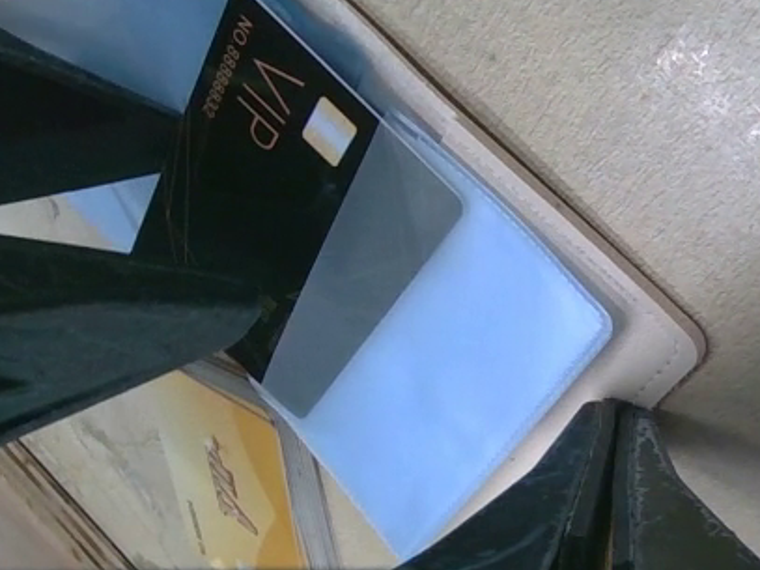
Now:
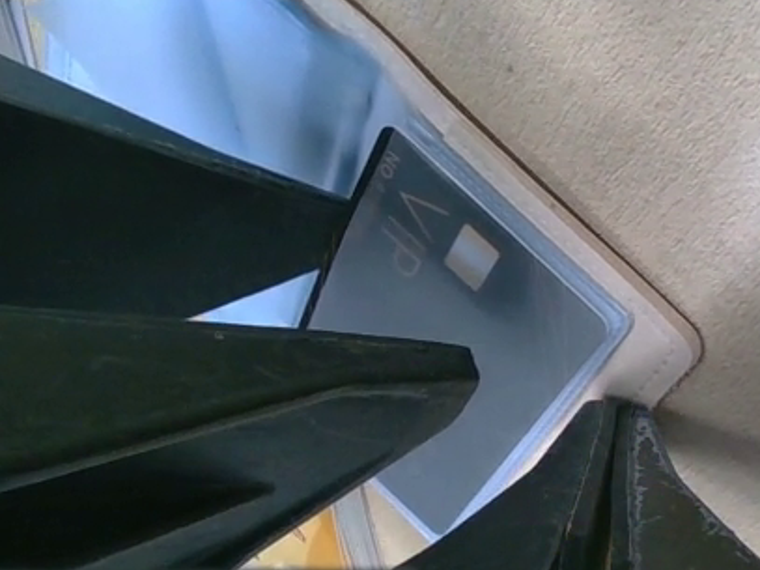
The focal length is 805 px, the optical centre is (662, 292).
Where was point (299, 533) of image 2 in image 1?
[252, 526]
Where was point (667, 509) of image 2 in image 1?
on the gripper
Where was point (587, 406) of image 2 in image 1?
on the gripper
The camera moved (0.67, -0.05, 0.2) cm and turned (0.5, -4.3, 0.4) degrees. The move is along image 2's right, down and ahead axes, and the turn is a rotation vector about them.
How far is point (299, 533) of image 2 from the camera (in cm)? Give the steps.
Match in image 1: (252, 526)
Lens distortion: small
Corrected for the turn = (252, 526) rotated by (-0.5, 4.3, -0.4) degrees = (326, 528)
Disparity in x = 326 - 299 = 27 px
Pixels from centre = 326 - 662 = -336 px
Depth = (focal length * move right - pixels from centre * move ahead) / disparity = (805 * 0.67 - (-336) * 0.2) / 27 = (539.35 - (-67.2)) / 27 = 606.55 / 27 = 22.5 cm
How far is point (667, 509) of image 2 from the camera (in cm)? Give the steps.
Match in image 1: it moves with the camera, so can't triangulate
Depth ≈ 9.3 cm
